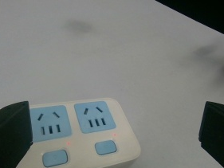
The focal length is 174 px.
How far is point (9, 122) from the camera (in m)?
0.070
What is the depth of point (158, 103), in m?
0.243
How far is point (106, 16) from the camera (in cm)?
40.7
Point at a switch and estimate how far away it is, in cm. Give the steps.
Pixel: (54, 158)
Edge pixels: (42, 161), (67, 155)
Size in pixels = sqrt((67 - 42)^2 + (161 - 155)^2) = 26 px
Physical size ≈ 1.9 cm
Depth = focal length * physical size / size in pixels = 174 * 1.9 / 26 = 12.7 cm
